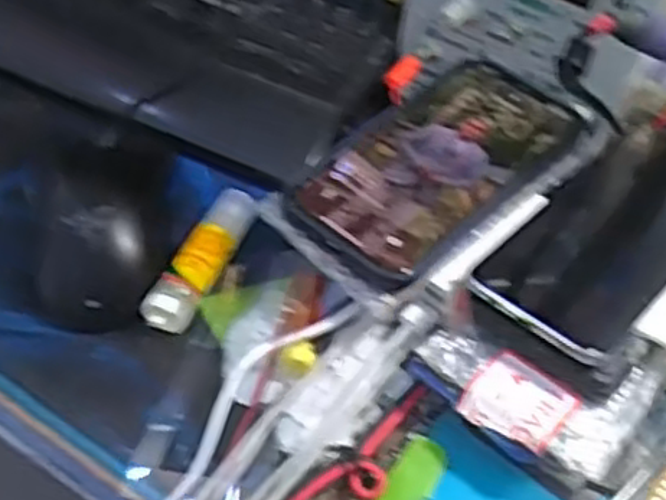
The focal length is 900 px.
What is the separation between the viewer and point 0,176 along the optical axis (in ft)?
1.619

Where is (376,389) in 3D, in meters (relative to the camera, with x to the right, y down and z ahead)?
(0.020, 0.065, 0.417)

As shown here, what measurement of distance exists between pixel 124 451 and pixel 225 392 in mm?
52

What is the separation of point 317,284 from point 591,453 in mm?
159

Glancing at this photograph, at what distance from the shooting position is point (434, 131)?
463 millimetres

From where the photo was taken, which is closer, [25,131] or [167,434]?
[167,434]

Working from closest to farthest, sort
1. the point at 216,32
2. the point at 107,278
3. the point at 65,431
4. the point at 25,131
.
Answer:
the point at 65,431 < the point at 107,278 < the point at 25,131 < the point at 216,32

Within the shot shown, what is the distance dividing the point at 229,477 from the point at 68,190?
177mm

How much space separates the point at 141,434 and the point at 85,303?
7.6 centimetres

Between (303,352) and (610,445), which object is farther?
(303,352)

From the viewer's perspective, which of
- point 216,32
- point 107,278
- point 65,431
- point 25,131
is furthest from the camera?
point 216,32

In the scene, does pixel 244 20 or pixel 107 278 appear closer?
pixel 107 278

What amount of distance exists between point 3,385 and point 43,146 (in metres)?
0.139

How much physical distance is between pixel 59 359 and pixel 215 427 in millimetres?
88

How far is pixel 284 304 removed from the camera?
17.82 inches

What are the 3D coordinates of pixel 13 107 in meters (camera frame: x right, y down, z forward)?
(-0.179, -0.080, 0.518)

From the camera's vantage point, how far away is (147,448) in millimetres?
401

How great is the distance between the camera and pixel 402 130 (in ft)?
1.525

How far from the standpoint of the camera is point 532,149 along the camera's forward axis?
17.91 inches

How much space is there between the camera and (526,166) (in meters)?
0.453

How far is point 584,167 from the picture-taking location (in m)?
0.472

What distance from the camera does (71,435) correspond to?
1.339ft

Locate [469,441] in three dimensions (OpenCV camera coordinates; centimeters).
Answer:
(6.2, 8.8, 40.8)
